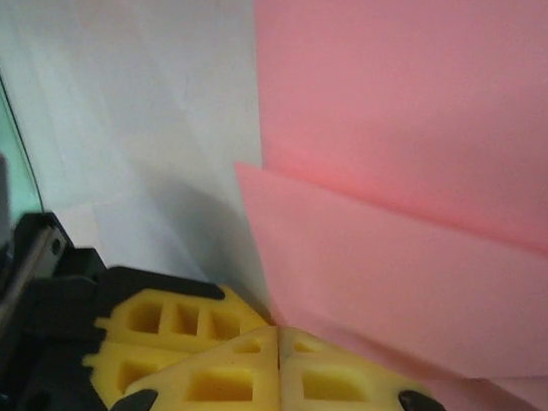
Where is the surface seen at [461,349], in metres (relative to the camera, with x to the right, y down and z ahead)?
(0.040, 0.031, 0.084)

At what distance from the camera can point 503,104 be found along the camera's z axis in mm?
65

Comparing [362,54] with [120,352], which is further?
[120,352]

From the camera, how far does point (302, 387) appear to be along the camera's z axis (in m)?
0.07

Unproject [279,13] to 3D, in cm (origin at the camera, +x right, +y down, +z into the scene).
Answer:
(0.1, -4.6, 9.5)

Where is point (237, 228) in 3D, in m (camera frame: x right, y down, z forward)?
(-0.013, 0.008, 0.137)

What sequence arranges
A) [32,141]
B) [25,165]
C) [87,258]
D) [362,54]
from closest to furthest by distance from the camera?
[362,54], [87,258], [32,141], [25,165]

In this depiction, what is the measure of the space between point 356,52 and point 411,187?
0.03 metres

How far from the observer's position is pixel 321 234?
10.6cm

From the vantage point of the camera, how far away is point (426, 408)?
59mm

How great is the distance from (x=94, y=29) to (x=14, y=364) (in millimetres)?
146

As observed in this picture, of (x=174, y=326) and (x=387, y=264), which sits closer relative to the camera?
(x=387, y=264)

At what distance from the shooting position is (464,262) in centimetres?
7.8

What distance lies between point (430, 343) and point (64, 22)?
0.23 metres

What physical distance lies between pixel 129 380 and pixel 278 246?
0.182 feet

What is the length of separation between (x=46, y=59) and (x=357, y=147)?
0.800 feet

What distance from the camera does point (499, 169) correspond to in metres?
0.07

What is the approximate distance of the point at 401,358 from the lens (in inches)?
3.84

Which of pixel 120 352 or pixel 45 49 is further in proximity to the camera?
pixel 45 49

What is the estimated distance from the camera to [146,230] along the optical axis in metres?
0.20

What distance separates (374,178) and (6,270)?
0.11 m

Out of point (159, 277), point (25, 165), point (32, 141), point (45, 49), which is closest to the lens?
point (159, 277)

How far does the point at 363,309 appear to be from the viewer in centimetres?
10.2
